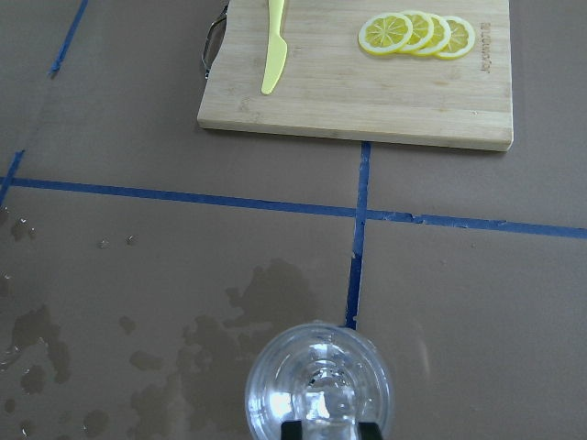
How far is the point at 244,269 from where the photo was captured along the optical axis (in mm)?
415

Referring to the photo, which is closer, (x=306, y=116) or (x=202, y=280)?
(x=202, y=280)

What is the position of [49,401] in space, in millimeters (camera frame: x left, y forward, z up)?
(226, 389, -169)

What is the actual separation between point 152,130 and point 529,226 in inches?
16.14

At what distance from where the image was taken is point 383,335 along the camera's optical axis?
1.243 ft

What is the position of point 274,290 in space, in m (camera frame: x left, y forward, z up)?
(0.019, 0.404, -0.068)

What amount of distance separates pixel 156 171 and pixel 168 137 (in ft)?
0.147

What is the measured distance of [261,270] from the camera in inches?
16.25

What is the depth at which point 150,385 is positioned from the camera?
38.4 centimetres

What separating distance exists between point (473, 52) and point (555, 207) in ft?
0.613

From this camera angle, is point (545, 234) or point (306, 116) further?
point (306, 116)

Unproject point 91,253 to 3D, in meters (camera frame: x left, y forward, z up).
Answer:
(0.211, 0.439, -0.036)

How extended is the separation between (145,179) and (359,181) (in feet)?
0.761

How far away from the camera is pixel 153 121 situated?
49.3cm

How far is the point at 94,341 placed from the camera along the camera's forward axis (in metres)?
0.405

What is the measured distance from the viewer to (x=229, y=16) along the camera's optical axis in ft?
1.698

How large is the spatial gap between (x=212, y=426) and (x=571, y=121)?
0.458 m

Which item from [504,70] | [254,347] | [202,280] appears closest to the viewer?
[254,347]

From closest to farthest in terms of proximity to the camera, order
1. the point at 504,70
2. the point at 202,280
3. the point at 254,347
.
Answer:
the point at 254,347 → the point at 202,280 → the point at 504,70

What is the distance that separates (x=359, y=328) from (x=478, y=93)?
27.2 cm

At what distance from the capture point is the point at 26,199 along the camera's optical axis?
1.551ft

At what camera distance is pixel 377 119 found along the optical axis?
1.450ft

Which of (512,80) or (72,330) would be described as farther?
(512,80)
